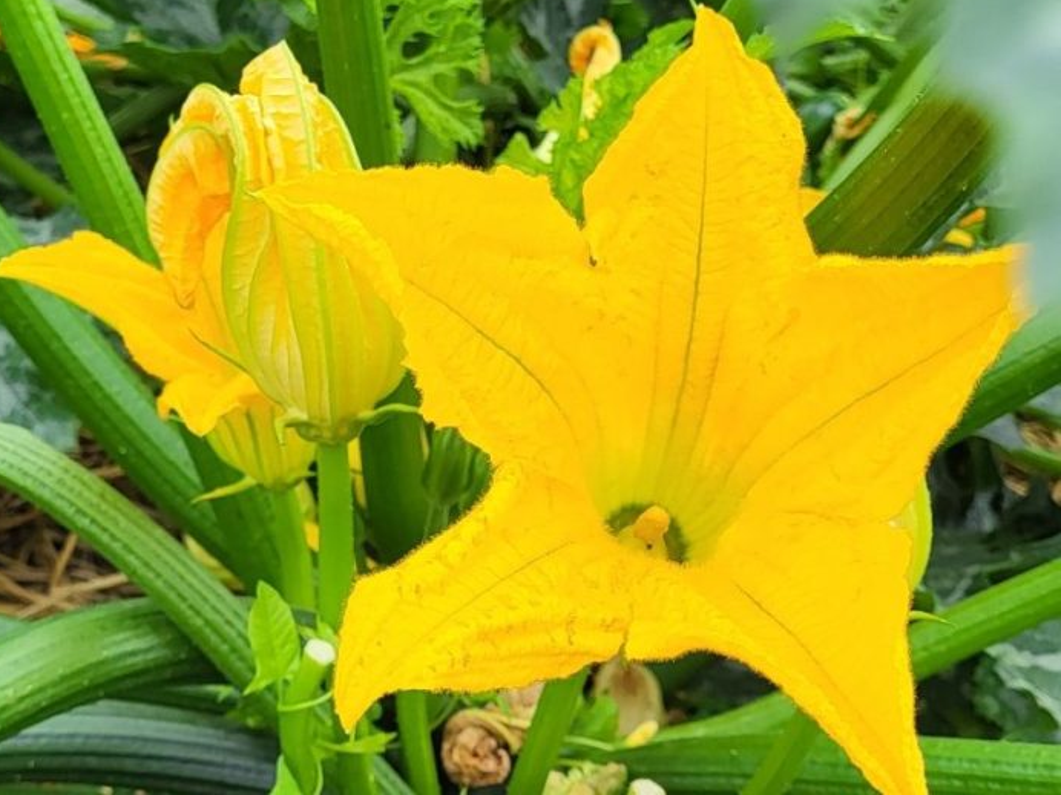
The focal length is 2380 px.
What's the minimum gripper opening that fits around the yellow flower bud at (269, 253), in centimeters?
5.7
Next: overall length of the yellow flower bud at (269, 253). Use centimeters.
10.0
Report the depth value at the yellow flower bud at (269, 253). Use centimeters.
63.0
